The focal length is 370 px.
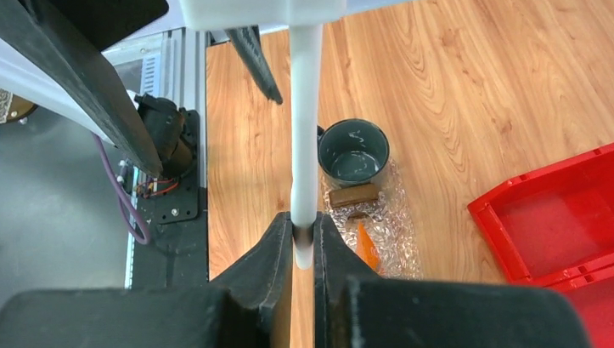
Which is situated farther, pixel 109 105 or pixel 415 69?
pixel 415 69

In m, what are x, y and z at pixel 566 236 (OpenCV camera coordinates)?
(0.330, 0.080, 0.463)

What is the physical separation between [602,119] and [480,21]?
24.2 centimetres

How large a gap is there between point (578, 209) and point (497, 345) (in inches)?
21.93

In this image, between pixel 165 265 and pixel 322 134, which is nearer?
pixel 322 134

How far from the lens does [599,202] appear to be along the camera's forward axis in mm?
472

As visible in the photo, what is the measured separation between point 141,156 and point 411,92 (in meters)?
0.527

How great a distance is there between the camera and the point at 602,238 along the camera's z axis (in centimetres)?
45.6

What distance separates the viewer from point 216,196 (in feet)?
1.871

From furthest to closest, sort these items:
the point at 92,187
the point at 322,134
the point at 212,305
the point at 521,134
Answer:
1. the point at 92,187
2. the point at 521,134
3. the point at 322,134
4. the point at 212,305

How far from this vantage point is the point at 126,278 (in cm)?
53.5

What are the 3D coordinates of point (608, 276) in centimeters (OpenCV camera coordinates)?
(30.6, 10.4, 37.1)

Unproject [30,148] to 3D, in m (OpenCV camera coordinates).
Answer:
(-0.520, -0.048, 0.670)

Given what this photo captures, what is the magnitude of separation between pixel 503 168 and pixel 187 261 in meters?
0.473

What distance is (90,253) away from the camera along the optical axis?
0.561m

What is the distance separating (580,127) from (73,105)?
666mm

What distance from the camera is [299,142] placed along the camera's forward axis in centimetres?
10.8

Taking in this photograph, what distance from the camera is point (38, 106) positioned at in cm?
70.7

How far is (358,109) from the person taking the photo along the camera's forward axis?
59.2 cm

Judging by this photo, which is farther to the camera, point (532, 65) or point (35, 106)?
point (35, 106)

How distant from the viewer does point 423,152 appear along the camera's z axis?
54.4 cm

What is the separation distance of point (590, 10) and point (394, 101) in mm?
352

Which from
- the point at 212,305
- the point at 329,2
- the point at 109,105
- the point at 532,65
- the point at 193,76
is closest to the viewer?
the point at 212,305
